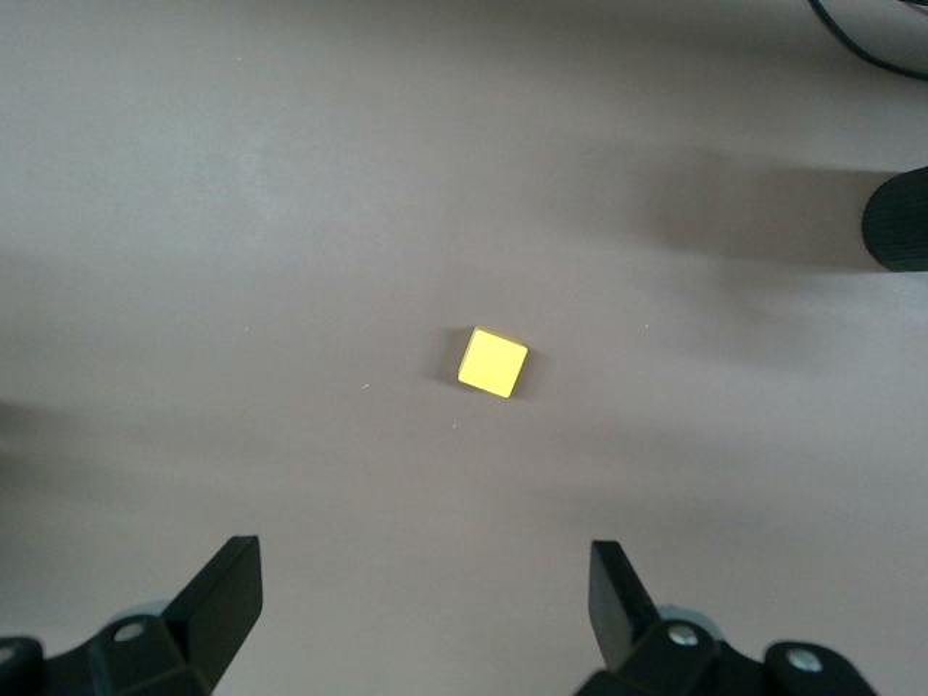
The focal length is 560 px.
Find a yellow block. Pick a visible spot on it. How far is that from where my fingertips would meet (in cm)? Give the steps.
Where the fingertips would meet: pixel (430, 554), depth ≈ 16.4 cm
Yellow block: pixel (495, 358), depth ≈ 51.1 cm
Ahead = object depth - fingertip depth = 51.1 - 16.4 = 34.7 cm
Right of the fingertips ≈ 3.6 cm
Down from the fingertips ≈ -5.2 cm
Distance = √(ahead² + right² + down²) = √(34.7² + 3.6² + (-5.2)²) = 35.3 cm
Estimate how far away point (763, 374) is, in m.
0.562
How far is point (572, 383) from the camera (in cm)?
56.3
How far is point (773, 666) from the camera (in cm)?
9.6
